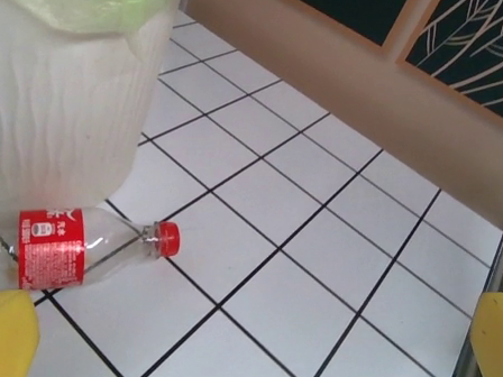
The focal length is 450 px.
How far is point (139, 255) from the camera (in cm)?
40.8
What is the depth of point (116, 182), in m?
0.442
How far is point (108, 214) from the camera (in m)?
0.430
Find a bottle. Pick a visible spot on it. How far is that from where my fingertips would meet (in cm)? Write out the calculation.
Where the fingertips would meet: at (254, 313), depth ≈ 9.4 cm
Bottle: at (49, 249), depth ≈ 32.5 cm
Forward = object depth − fingertip depth = 32.5 − 9.4 = 23.1 cm
Right of the fingertips ≈ -14.7 cm
Down from the fingertips ≈ 3.8 cm
Straight-line distance = √(forward² + right² + down²) = √(23.1² + (-14.7)² + 3.8²) = 27.6 cm
